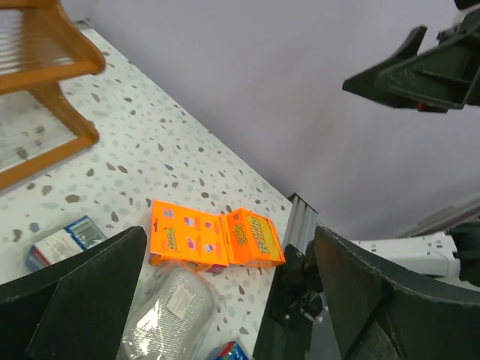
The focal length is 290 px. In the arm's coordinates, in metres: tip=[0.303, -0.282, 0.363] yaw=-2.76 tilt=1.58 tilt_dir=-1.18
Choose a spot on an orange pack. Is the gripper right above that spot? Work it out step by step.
Orange pack: at (252, 240)
Going straight down, the gripper lands at: (74, 358)
Error right in the image: about 0.229 m
Error up in the image: about 0.213 m
Image right, in the arm's axes = (cos(yaw), sin(yaw)) = (cos(-2.76), sin(-2.76)) = (-0.928, -0.372)
Image up, in the arm's axes = (-sin(yaw), cos(yaw)) = (0.372, -0.928)
Move = error right * image right + error up * image up = 0.229 * (-0.928, -0.372) + 0.213 * (0.372, -0.928) = (-0.133, -0.283) m
New position = tip + move = (0.303, -0.282) + (-0.133, -0.283) = (0.170, -0.565) m
Length of the move = sqrt((-0.133)^2 + (-0.283)^2) = 0.313 m
Lined up (within 0.02 m)? 0.313 >= 0.02, so no
